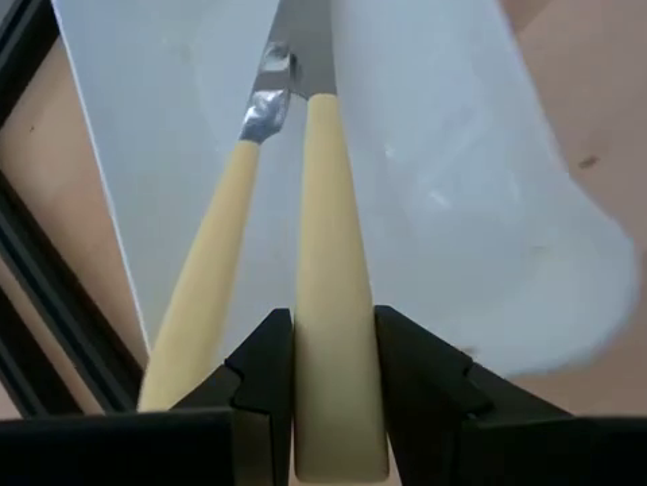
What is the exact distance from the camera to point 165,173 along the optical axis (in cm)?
16.6

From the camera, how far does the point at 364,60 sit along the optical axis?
7.60 inches

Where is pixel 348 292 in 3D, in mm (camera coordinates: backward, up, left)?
(-97, -11, -5)

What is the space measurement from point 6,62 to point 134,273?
209 mm

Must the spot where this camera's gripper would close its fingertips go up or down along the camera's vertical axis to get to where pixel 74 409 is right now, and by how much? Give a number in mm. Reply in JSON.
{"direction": "down", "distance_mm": 79}

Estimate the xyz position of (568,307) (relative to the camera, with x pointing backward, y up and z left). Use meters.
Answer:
(-0.175, -0.025, -0.095)

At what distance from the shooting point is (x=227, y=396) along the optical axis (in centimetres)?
6.3

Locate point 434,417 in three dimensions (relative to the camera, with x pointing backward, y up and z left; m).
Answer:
(-0.072, -0.028, -0.018)

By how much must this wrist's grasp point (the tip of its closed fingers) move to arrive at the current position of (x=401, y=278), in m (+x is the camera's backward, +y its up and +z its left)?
(-0.079, 0.005, -0.030)

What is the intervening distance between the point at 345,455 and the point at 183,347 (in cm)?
6.1

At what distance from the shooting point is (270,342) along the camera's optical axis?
8.4 cm

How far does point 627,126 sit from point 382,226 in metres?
0.097

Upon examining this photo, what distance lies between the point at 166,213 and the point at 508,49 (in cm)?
14.8

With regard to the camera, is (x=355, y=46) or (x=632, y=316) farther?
(x=355, y=46)

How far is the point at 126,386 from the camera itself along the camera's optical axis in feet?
0.726

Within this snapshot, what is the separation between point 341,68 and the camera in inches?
7.73

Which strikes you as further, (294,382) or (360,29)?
(360,29)

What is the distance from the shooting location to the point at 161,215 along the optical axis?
0.156 meters

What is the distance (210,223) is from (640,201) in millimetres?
157

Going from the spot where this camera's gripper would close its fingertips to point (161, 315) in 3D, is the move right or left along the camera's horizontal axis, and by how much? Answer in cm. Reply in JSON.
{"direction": "left", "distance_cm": 5.6}

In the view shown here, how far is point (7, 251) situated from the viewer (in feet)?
0.798

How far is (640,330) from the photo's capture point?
170 millimetres

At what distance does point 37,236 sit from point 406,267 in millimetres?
219

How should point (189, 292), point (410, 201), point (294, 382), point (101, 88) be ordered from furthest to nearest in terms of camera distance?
point (410, 201), point (101, 88), point (189, 292), point (294, 382)

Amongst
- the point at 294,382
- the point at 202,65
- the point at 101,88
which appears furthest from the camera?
the point at 202,65

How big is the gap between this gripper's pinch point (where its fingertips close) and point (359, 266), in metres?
0.017

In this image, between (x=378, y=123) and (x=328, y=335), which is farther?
(x=378, y=123)
